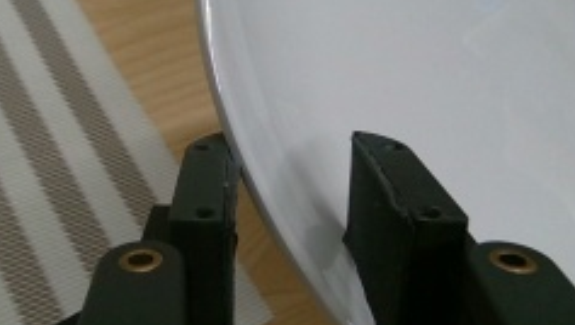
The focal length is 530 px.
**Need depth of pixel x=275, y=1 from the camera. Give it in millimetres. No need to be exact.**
137 mm.

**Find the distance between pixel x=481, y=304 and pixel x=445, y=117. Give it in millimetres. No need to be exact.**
115 mm.

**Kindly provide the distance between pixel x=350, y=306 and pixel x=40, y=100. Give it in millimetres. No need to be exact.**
148 mm.

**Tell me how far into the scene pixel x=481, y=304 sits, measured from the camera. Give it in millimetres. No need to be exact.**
66 mm.

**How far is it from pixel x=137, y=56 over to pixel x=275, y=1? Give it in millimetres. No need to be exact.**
104 mm.

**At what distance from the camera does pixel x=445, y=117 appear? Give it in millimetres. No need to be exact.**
173 mm.

